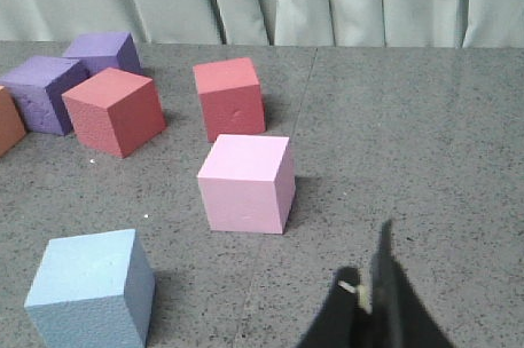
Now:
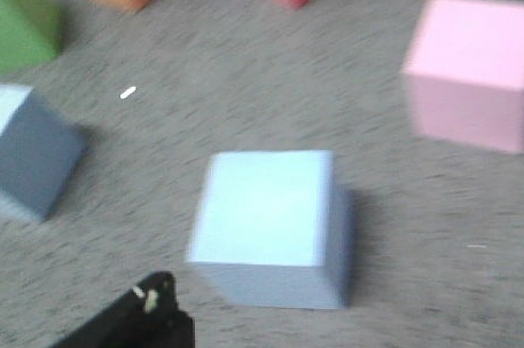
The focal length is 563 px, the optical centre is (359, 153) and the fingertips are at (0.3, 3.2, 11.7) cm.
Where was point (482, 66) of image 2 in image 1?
[248, 171]
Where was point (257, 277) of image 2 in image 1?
[77, 318]
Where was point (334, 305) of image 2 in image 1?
[138, 344]
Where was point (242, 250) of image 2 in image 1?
[67, 294]
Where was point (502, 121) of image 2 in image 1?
[265, 209]
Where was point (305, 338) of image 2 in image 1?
out of view
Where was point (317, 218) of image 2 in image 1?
[126, 268]
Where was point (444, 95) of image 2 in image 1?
[223, 193]
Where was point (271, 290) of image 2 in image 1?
[87, 333]
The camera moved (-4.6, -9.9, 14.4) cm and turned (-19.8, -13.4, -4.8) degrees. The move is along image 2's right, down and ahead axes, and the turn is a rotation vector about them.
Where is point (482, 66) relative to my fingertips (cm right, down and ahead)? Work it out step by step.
Same point in image 1: (248, 171)
Lens distortion: small
Corrected for the turn = (248, 171) rotated by (19.8, 13.4, 4.8) degrees = (387, -33)
Parallax in y = -33 - 66 = -99 px
Pixels from centre = -33 - 153 = -186 px
Depth = (focal length · move down - pixels from centre · move ahead) / parallax = (563 · (-9.9) - (-186) · 14.4) / (-99) = (-5573.7 - (-2678.4)) / (-99) = -2895.3 / (-99) = 29.2 cm
Right of the camera = (x - centre x) · depth / focal length = (482 - 359) · 29.2 / 563 = 6.4 cm
Down from the camera = (y - centre y) · depth / focal length = (66 - 153) · 29.2 / 563 = -4.5 cm
Offset = (right, down, depth) - fingertips = (6.4, -4.5, 29.2) - (0.3, 3.2, 11.7) = (6.1, -7.7, 17.5) cm
Between the fingers? no
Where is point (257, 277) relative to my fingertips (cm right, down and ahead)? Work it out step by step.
Same point in image 1: (77, 318)
Lens distortion: small
Corrected for the turn = (77, 318) rotated by (19.8, 13.4, 4.8) degrees = (230, 97)
Parallax in y = 97 - 277 = -180 px
Pixels from centre = 97 - 153 = -56 px
Depth = (focal length · move down - pixels from centre · move ahead) / parallax = (563 · (-9.9) - (-56) · 14.4) / (-180) = (-5573.7 - (-806.4)) / (-180) = -4767.3 / (-180) = 26.5 cm
Right of the camera = (x - centre x) · depth / focal length = (257 - 359) · 26.5 / 563 = -4.8 cm
Down from the camera = (y - centre y) · depth / focal length = (277 - 153) · 26.5 / 563 = 5.8 cm
Offset = (right, down, depth) - fingertips = (-4.8, 5.8, 26.5) - (0.3, 3.2, 11.7) = (-5.1, 2.6, 14.8) cm
Between the fingers? no
